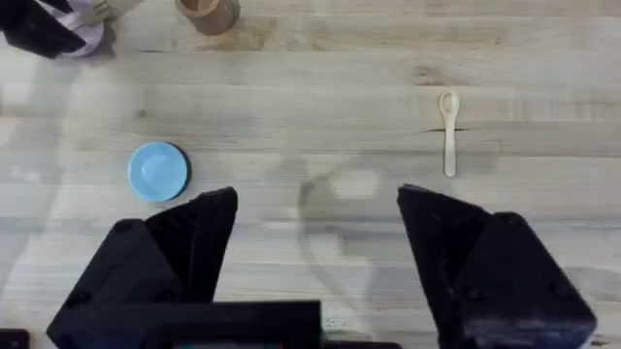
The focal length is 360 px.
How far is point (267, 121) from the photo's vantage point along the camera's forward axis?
0.471 m

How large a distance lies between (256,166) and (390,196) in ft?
0.591

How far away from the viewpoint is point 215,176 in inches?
18.59

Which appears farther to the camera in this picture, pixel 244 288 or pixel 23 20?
pixel 244 288

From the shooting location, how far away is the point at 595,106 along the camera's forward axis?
0.456 metres

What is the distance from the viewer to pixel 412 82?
1.524 ft

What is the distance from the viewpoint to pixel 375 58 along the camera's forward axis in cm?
46.7

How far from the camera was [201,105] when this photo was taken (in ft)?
1.558

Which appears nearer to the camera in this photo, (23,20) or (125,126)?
(23,20)

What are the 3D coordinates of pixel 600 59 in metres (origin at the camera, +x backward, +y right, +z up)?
(-0.456, 0.367, 0.142)

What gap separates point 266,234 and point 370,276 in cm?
14.7

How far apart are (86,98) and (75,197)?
0.443 feet

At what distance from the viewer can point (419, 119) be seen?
18.25 inches

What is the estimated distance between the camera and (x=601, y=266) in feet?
1.484

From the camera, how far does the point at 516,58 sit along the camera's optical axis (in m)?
0.460

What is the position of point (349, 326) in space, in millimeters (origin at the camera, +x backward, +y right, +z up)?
(-463, 46, -205)

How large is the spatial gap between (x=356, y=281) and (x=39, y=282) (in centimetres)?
42.6

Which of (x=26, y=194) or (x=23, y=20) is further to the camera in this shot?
(x=26, y=194)

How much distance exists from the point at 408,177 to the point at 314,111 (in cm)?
15.0

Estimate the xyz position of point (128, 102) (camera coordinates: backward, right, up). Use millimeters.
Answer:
(-479, -251, 91)

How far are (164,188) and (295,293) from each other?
8.71 inches
